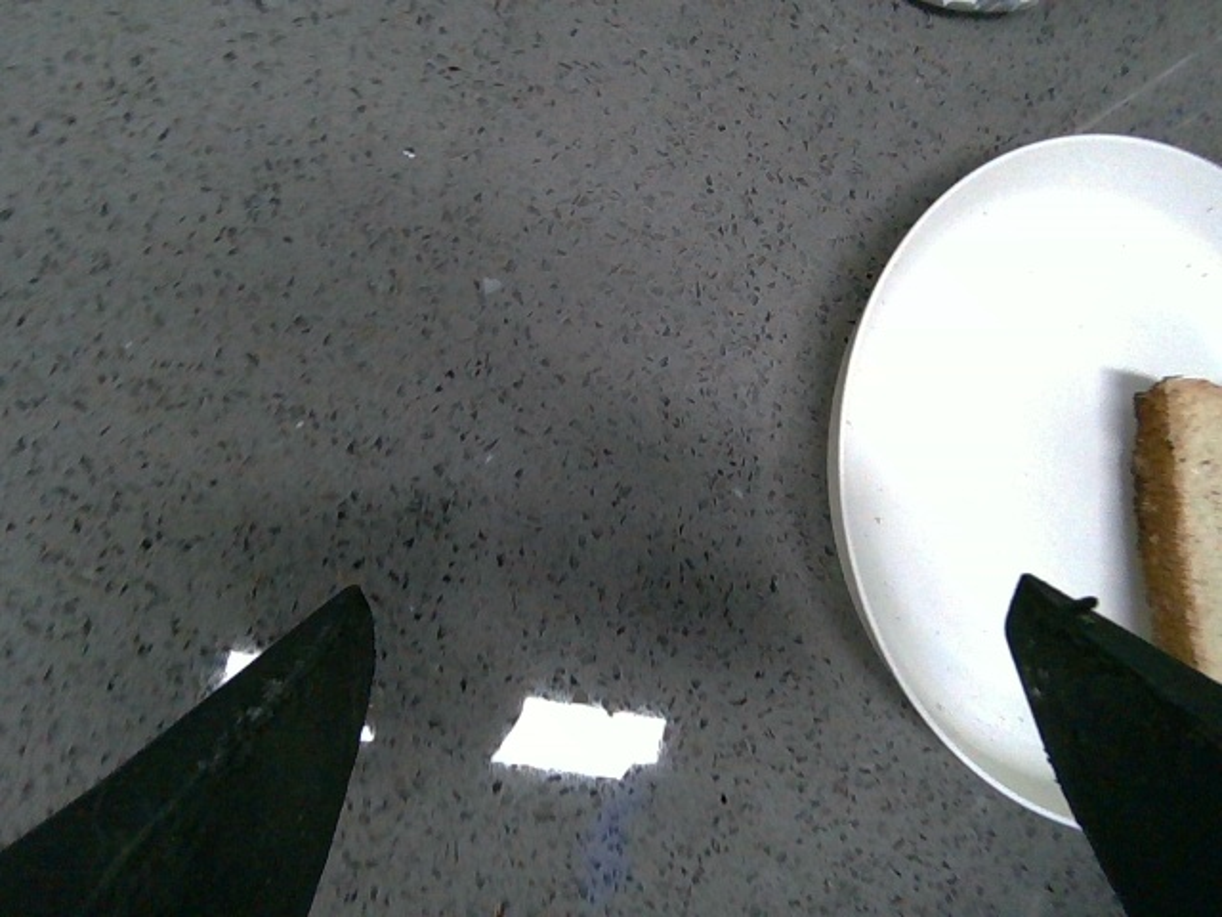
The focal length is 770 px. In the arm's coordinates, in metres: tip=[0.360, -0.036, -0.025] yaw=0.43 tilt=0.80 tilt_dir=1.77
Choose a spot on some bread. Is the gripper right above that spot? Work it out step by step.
Bread: pixel (1177, 457)
Where the gripper would land: (572, 629)
Error right in the picture ≈ 0.161 m
Error up in the picture ≈ 0.049 m
Picture right, in the arm's axes = (cos(yaw), sin(yaw)) = (cos(0.43), sin(0.43)) = (0.909, 0.417)
Picture up, in the arm's axes = (-sin(yaw), cos(yaw)) = (-0.417, 0.909)
Move = error right × picture right + error up × picture up = 0.161 × (0.909, 0.417) + 0.049 × (-0.417, 0.909) = (0.126, 0.112) m
New position = tip + move = (0.360, -0.036) + (0.126, 0.112) = (0.486, 0.076) m
Length of the move = √(0.126² + 0.112²) = 0.169 m
Lined up (within 0.02 m)? 0.169 ≥ 0.02, so no
